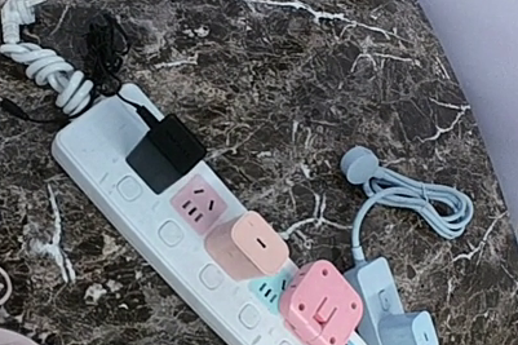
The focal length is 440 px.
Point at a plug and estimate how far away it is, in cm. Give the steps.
Pixel: (243, 244)
Edge pixels: (225, 224), (272, 275)
Span in the image = sqrt((272 - 225)**2 + (275 - 224)**2) = 69 px
Physical span ~ 4.5 cm
Distance = focal length * physical span / span in the image = 440 * 4.5 / 69 = 28.7 cm
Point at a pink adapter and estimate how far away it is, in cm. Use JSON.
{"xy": [321, 308], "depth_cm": 31.3}
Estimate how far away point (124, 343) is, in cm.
29.0
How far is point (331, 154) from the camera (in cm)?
43.3
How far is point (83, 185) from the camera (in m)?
0.298
